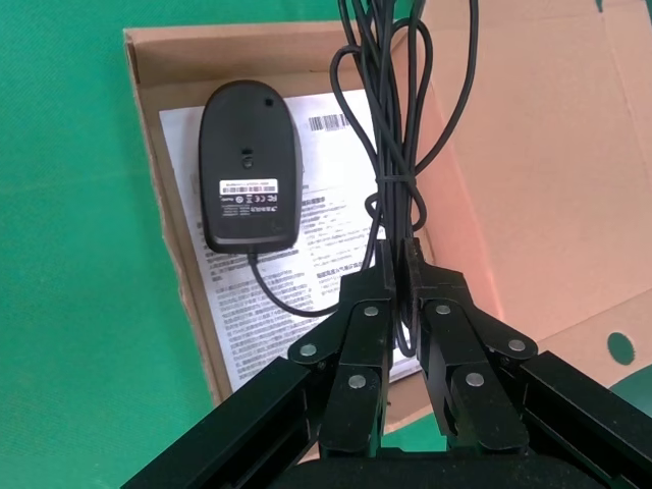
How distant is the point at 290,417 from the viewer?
0.295 ft

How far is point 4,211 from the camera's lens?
25.8cm

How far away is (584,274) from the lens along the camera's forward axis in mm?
311

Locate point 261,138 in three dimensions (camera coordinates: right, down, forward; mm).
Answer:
(-39, -65, 278)

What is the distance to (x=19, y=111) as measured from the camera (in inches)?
10.60

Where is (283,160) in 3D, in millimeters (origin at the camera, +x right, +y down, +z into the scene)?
(-25, -52, 280)

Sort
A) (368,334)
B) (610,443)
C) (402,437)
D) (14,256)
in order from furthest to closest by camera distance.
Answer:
(402,437), (14,256), (368,334), (610,443)

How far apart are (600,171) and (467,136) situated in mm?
119

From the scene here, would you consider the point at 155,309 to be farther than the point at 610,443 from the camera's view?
Yes

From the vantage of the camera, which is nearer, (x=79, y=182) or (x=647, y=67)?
(x=79, y=182)

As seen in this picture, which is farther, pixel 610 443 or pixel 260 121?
pixel 260 121

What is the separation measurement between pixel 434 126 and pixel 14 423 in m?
0.30

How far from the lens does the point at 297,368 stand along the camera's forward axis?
9.6cm

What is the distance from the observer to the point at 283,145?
0.28 m

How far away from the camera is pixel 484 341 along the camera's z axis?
100 millimetres

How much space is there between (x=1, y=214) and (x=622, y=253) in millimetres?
411

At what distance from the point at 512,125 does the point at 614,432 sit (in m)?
0.27

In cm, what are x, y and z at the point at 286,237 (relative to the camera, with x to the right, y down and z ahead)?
(-2.3, -0.4, 27.7)

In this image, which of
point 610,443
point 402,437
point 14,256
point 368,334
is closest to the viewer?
point 610,443

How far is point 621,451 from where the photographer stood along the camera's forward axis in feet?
0.23

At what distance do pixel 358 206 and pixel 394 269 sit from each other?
0.590ft

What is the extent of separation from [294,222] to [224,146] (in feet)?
0.20

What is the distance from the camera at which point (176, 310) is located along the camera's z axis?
27.8cm
